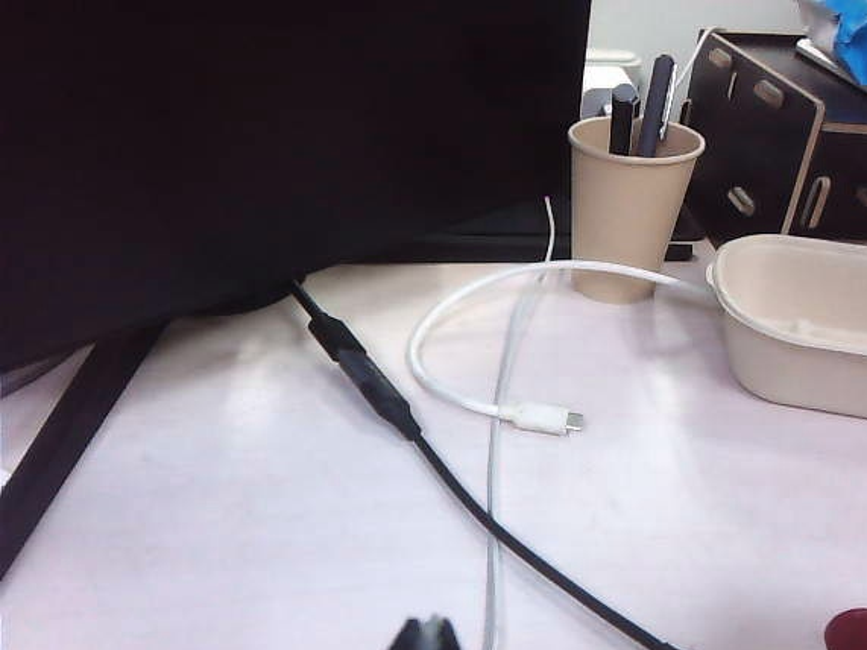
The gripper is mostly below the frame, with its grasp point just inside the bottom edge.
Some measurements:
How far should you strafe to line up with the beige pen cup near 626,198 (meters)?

0.074 m to the right.

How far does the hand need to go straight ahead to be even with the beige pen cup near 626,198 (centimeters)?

About 30.2 cm.

